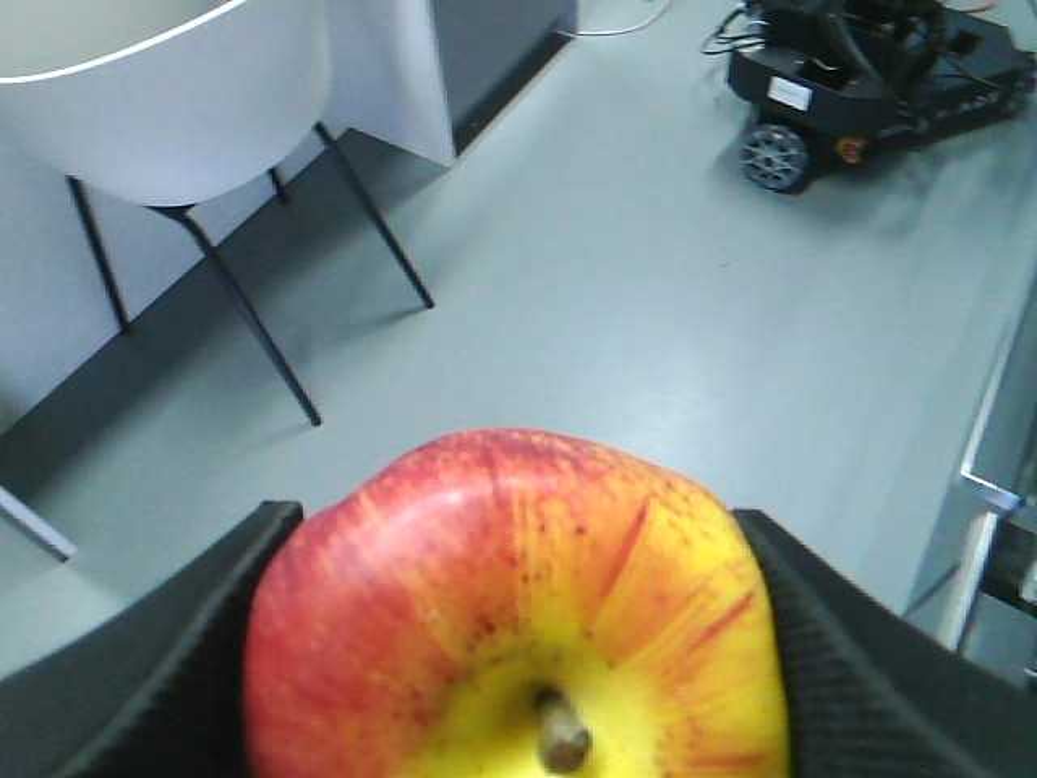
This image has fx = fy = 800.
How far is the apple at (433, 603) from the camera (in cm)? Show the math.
Real size ≈ 6.4 cm
Edges: (253, 603), (768, 603)
Size in the image = 768 - 253 = 515 px
Distance = focal length · real size / size in the image = 800 · 6.4 / 515 = 9.9 cm
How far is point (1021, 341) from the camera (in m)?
1.046
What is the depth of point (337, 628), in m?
0.094
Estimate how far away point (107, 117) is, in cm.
101.4
